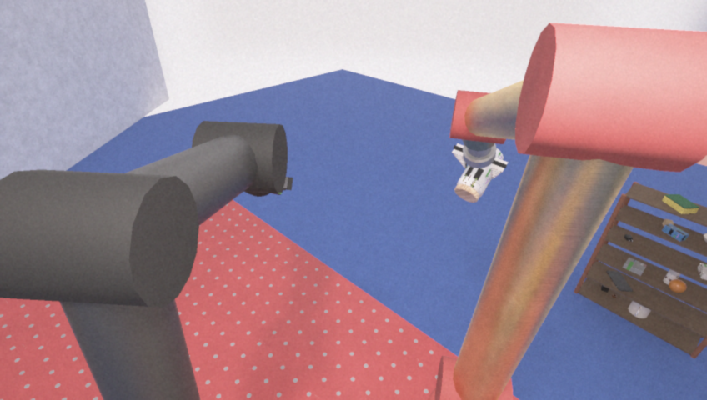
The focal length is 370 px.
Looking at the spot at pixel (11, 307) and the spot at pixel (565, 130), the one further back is the spot at pixel (11, 307).
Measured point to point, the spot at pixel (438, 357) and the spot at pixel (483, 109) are 0.526 meters apart.
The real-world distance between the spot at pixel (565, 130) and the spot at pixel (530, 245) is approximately 0.132 meters.
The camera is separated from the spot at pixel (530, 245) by 0.353 meters.
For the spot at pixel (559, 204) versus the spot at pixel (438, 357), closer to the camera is the spot at pixel (559, 204).
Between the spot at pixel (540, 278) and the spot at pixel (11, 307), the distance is 1.123 meters.
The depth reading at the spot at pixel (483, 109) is 0.562 meters.
